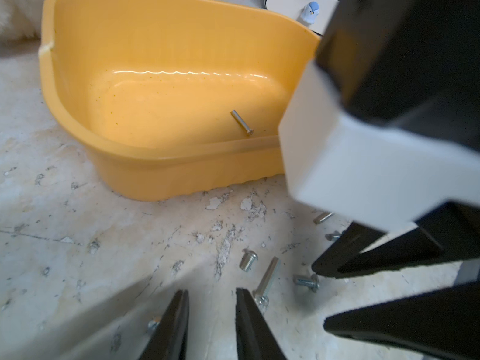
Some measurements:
How far away along the pointing direction is the screw at (250, 256) from the gripper fingertips in cm? Round it.
5 cm

can u tell if the screw at (250, 256) is left or right of gripper
right

